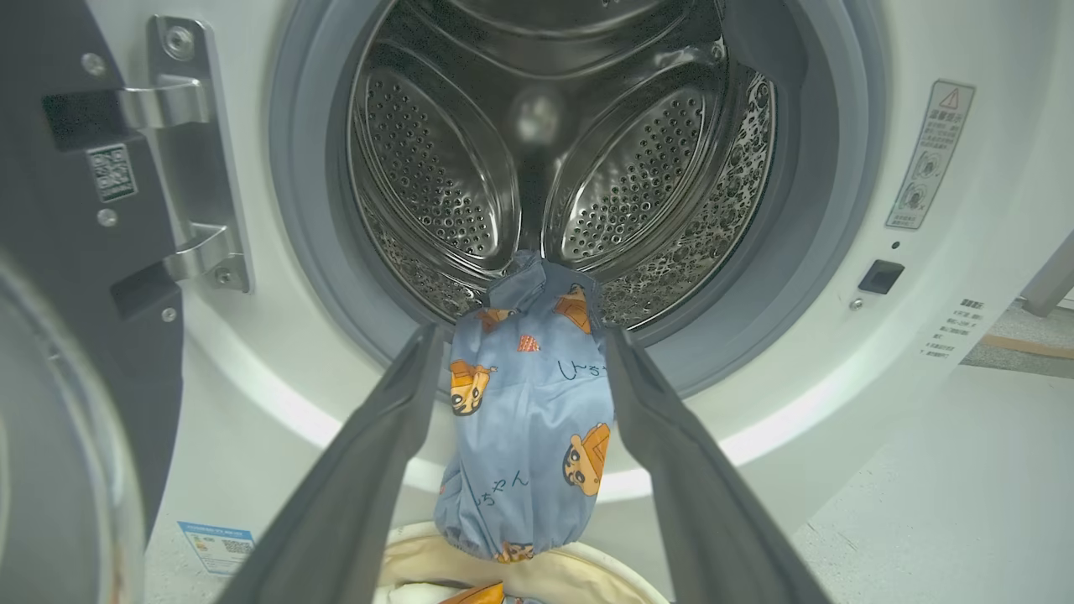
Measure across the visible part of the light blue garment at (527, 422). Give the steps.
Actual size ≈ 26.4 cm
Edges: (514, 560), (544, 261)
Size in the image = √((544 - 514)² + (560 - 261)²) = 301 px
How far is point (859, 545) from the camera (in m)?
0.637
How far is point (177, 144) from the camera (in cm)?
19.1
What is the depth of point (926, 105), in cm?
20.5
